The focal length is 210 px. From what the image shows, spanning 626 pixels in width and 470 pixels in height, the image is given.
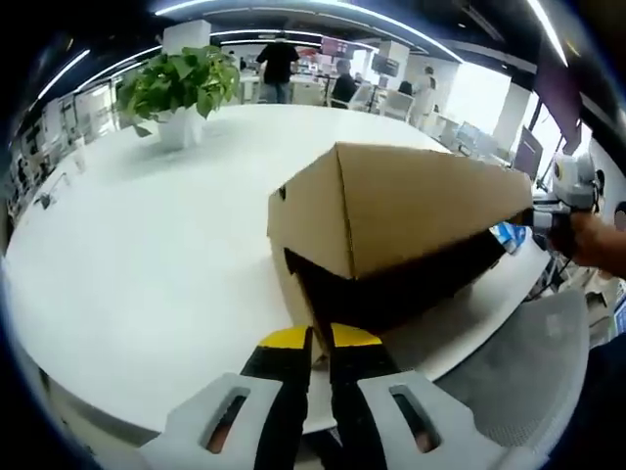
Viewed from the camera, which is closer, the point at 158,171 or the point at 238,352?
the point at 238,352

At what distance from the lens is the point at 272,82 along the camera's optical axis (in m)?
2.149

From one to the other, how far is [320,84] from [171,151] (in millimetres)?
2909

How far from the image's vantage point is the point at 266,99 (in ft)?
7.644

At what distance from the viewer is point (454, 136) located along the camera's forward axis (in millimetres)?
3611

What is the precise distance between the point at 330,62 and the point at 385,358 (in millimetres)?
3795

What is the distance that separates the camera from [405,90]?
257.4cm

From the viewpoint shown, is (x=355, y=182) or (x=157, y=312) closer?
(x=355, y=182)

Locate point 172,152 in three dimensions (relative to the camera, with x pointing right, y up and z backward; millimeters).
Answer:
(-418, 229, -439)

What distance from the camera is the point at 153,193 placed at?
0.314m

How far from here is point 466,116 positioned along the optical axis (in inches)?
130.17

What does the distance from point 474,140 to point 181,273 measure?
509.6 cm

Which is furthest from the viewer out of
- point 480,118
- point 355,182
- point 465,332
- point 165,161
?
point 480,118

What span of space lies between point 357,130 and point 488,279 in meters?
0.685

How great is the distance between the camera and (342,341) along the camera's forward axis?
8.8cm

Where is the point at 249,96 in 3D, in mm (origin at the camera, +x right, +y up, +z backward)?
(-1180, 2280, -2746)

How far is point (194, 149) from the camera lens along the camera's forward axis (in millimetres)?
456

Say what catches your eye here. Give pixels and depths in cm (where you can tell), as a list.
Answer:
- potted plant (181, 88): 30.6 cm
- grey mesh chair (518, 372)
- shoe box lid (391, 220)
- bench (147, 265): 21.1 cm
